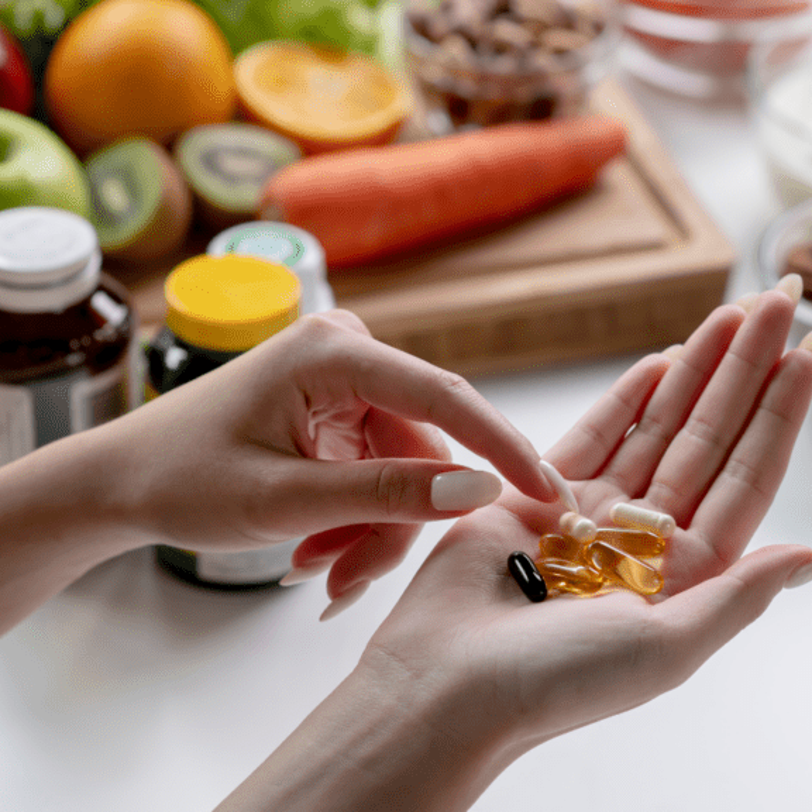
Depth-wise, the orange fruit seen at (320,96) or the bottle with yellow cap seen at (203,347): which comes first?
=> the bottle with yellow cap
What depth does the camera see the yellow bottle cap seen at (229,300) at?
=> roughly 64.1 cm
How far does the camera sit from the carrot seen at (437,185)?
=> roughly 80.3 cm
Less than 30 cm from the camera: is that where the surface at (38,241) is?
=> no
Find the depth of the surface at (675,434).
=> roughly 65.0 cm
What's the depth to the surface at (536,394)?
=> roughly 78.8 cm
What distance separates the surface at (484,209) from the camera?
=> roughly 81.9 cm
